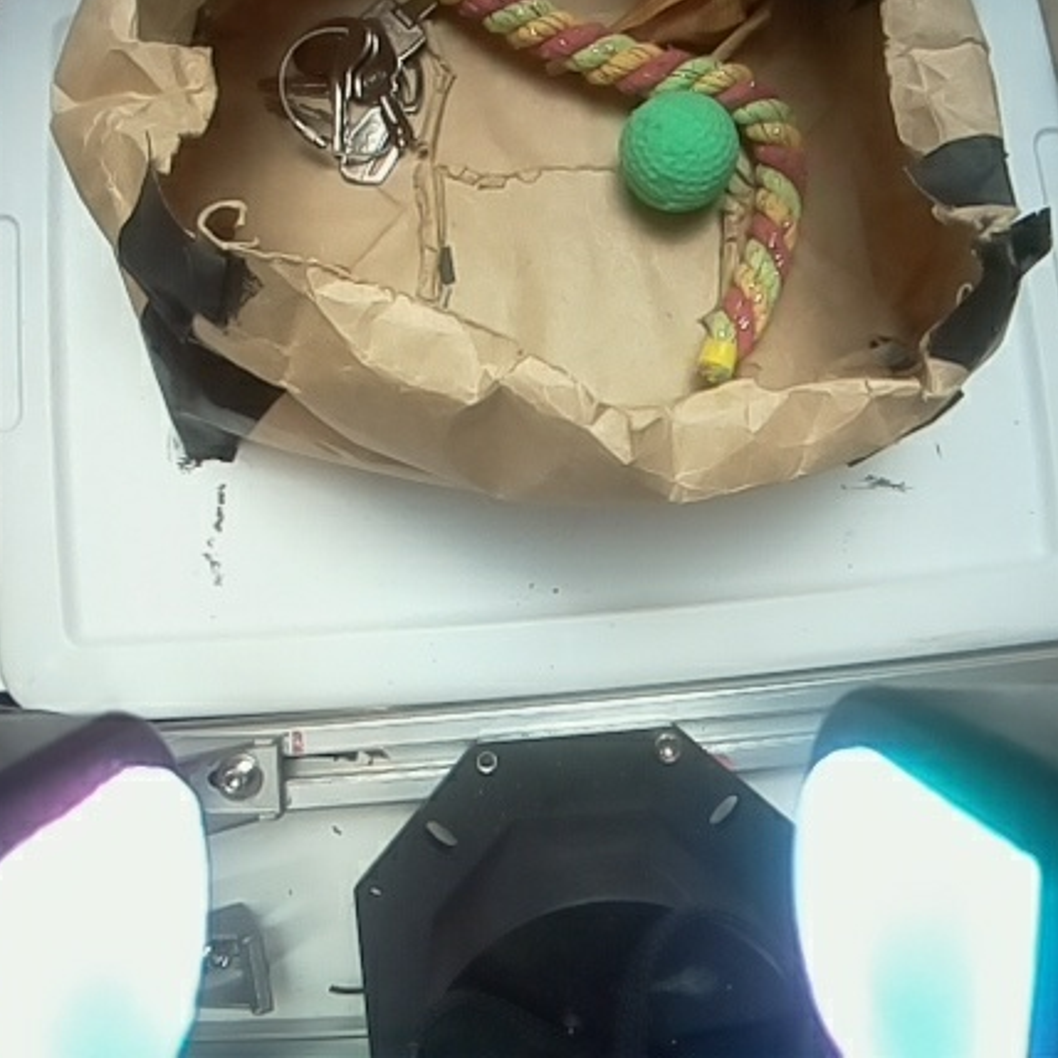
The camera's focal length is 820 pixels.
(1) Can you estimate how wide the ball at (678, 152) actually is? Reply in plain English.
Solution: To grasp the ball at (678, 152), the gripper must open about 4.4 centimeters.
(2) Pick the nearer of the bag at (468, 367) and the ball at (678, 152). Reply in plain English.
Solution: Comparing the bag at (468, 367) with the ball at (678, 152), the nearer to the camera is the bag.
